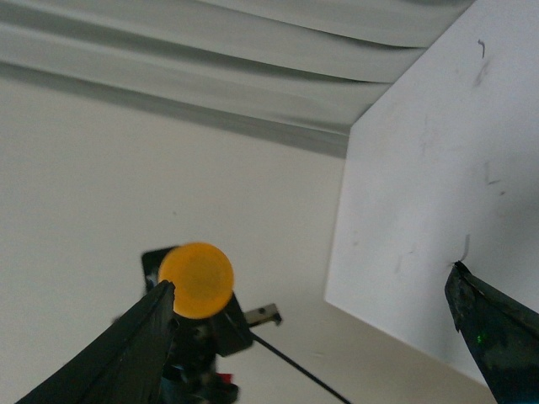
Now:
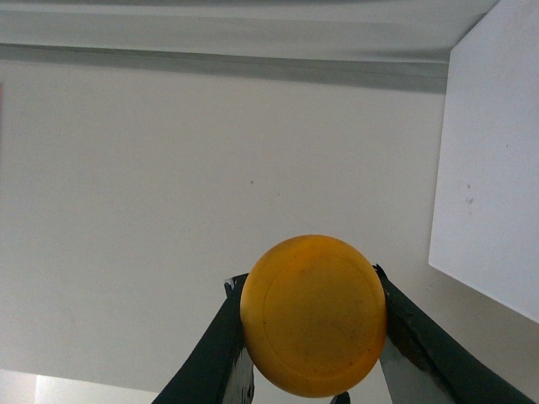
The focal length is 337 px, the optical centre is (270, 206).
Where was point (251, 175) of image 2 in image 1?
[175, 206]
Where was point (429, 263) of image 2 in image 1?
[325, 299]
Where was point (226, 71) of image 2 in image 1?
[165, 112]
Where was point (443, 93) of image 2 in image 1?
[343, 158]
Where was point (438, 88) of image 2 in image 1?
[340, 154]
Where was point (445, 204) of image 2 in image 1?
[340, 247]
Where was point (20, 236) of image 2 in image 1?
out of view
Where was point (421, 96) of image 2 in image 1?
[327, 158]
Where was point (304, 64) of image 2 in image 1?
[234, 117]
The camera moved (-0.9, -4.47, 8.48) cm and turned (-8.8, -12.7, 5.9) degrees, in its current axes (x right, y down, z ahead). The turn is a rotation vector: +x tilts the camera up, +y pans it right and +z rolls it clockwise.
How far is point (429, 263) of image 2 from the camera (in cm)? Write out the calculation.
Match in image 1: (325, 299)
Lens distortion: small
With the camera's turn undone = (325, 299) rotated by (8.8, 12.7, -5.9) degrees = (410, 239)
Parallax in y = 239 - 263 = -24 px
Pixels from centre = 239 - 206 = 33 px
Depth = (focal length * move down - pixels from centre * move ahead) / parallax = (337 * (-4.47) - 33 * 8.48) / (-24) = (-1506.39 - 279.84) / (-24) = -1786.23 / (-24) = 74.4 cm
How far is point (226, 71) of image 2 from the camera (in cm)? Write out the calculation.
Match in image 1: (165, 112)
Lens distortion: small
With the camera's turn undone = (165, 112) rotated by (8.8, 12.7, -5.9) degrees = (228, 67)
Parallax in y = 67 - 71 = -4 px, too small to triangulate
Depth ≈ 78.4 cm
